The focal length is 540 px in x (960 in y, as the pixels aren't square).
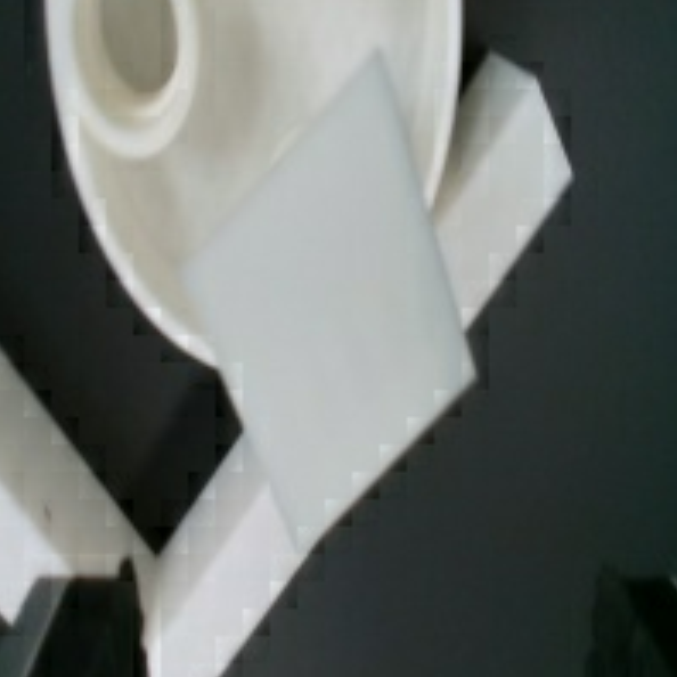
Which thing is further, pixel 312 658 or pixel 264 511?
pixel 312 658

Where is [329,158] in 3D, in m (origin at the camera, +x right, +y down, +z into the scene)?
(-0.001, -0.015, 0.080)

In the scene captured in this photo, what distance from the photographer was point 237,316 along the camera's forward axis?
0.083m

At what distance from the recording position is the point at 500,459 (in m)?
0.213

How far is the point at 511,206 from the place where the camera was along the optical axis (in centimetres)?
15.5

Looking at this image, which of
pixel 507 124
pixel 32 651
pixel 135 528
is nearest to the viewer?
pixel 32 651

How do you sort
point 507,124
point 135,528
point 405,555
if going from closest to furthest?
point 507,124 → point 135,528 → point 405,555

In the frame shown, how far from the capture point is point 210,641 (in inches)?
6.84

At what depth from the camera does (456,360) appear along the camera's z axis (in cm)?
9.1

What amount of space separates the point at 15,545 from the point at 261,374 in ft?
0.362

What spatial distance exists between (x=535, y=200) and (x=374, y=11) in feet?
0.182

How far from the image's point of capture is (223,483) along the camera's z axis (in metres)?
0.184

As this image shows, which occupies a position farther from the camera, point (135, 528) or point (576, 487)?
point (576, 487)

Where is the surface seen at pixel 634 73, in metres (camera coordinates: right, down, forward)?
(0.100, -0.051, 0.185)

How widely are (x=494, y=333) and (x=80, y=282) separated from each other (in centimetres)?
14.2

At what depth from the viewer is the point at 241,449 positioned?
18.5 centimetres

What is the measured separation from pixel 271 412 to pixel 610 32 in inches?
5.94

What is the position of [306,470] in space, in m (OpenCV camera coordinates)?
(-0.005, 0.013, 0.091)

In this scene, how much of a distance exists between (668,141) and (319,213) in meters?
0.166

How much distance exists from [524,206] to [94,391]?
140 millimetres

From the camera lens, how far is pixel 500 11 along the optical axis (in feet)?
0.566

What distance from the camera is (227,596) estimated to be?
17.0cm

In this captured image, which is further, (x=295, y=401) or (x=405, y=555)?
(x=405, y=555)
